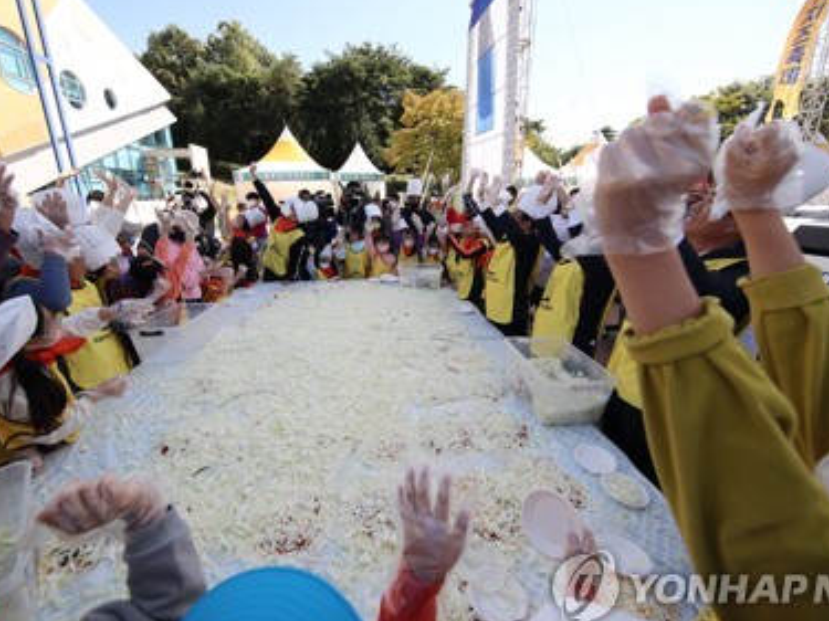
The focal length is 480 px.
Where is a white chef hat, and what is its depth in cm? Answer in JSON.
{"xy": [3, 334], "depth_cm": 113.3}
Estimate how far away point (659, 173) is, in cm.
51.4
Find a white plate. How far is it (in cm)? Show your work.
Location: (551, 522)
Edges: (536, 491), (564, 555)
Size in pixels = √((564 - 536)² + (555 - 491)²) = 70 px
True size ≈ 16.4 cm
Distance from the camera = focal length × true size / size in pixels = 480 × 16.4 / 70 = 112.5 cm
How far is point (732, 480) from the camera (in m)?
0.468
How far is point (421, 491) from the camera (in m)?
0.762
